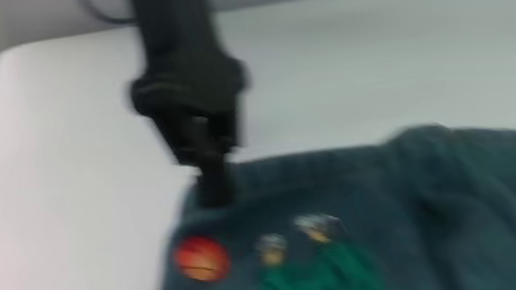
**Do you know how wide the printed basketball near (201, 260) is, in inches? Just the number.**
1.1

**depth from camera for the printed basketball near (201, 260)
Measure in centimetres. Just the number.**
42.5

